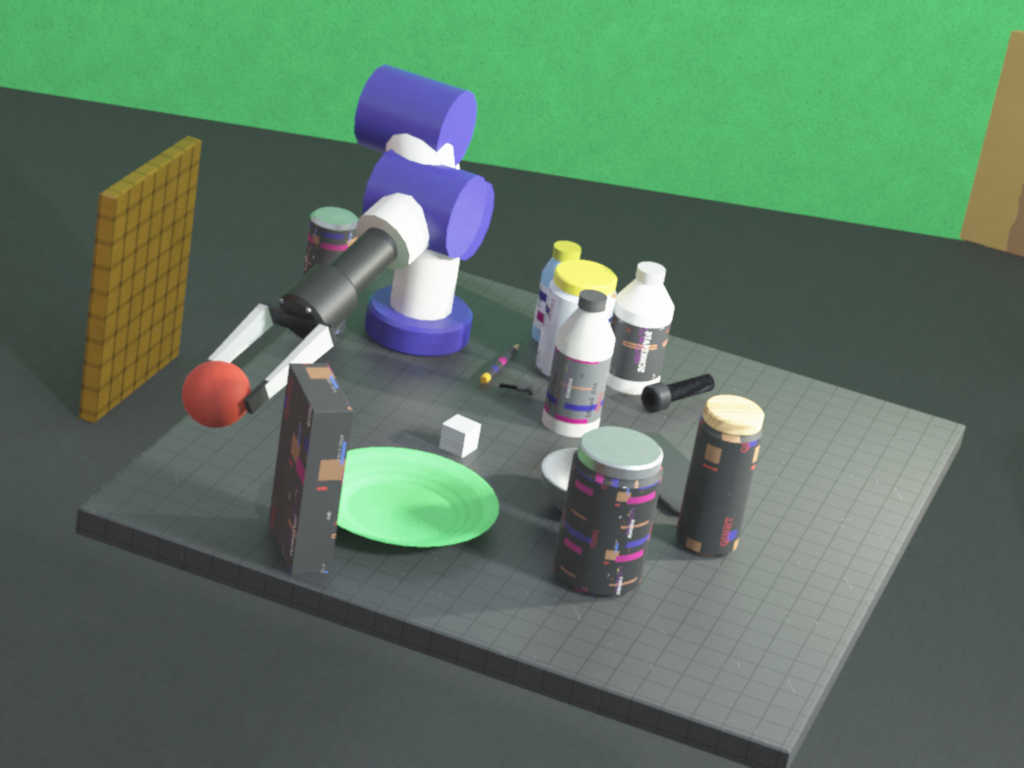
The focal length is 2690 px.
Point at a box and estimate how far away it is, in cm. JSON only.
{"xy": [310, 467], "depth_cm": 243.9}
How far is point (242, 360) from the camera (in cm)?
485.5
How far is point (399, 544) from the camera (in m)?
2.53
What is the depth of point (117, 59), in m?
5.76
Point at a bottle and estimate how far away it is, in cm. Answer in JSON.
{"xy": [579, 368], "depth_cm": 277.6}
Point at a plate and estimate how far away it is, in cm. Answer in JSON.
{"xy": [413, 498], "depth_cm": 264.1}
